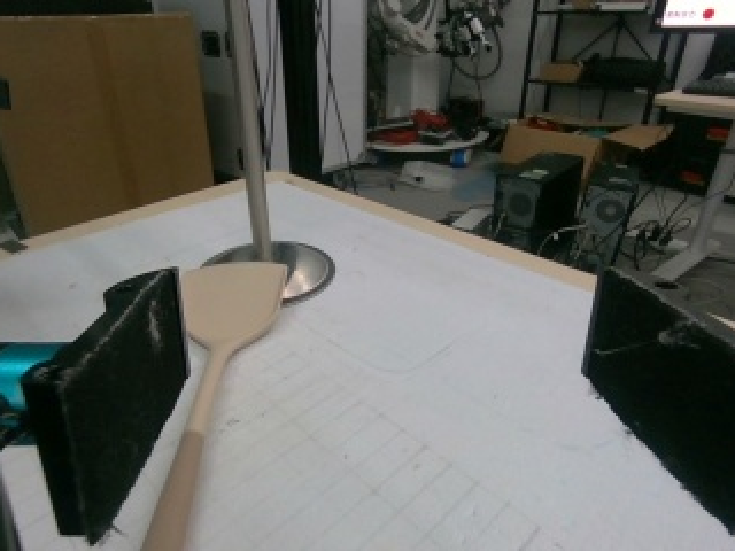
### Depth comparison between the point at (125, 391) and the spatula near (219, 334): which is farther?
the spatula near (219, 334)

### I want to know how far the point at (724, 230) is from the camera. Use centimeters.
216.5 centimeters

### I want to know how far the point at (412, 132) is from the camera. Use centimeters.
311.8 centimeters

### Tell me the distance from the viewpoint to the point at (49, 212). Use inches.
71.2 inches

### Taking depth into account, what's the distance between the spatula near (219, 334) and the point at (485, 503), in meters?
0.243 meters

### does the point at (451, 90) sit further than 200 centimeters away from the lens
yes

